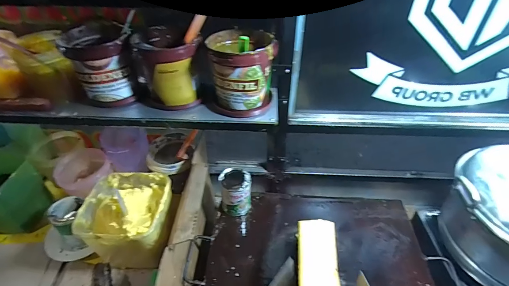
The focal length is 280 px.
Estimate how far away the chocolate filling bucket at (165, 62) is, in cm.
57.0
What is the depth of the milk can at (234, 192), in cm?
69.2
